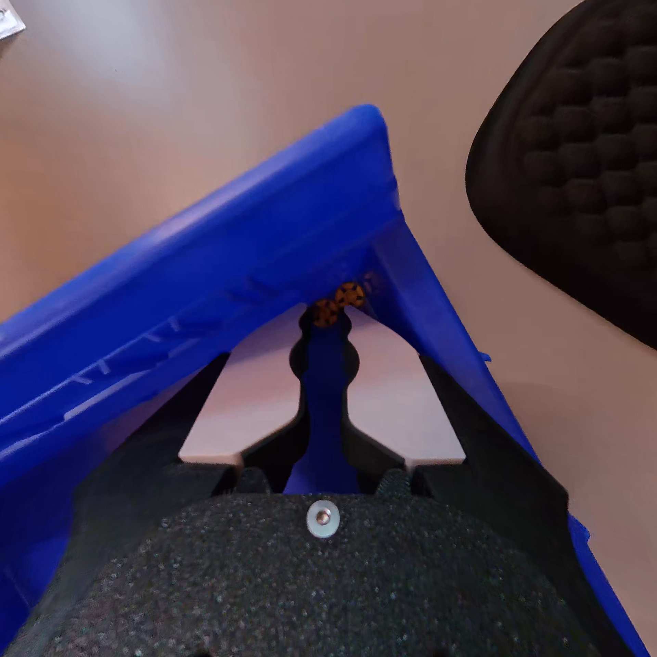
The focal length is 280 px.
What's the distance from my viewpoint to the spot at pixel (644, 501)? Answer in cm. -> 14.7 cm
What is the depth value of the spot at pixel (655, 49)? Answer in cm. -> 11.8 cm
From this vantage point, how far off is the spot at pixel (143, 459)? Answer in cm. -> 6.1 cm
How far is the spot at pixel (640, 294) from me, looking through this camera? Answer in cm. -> 12.6 cm
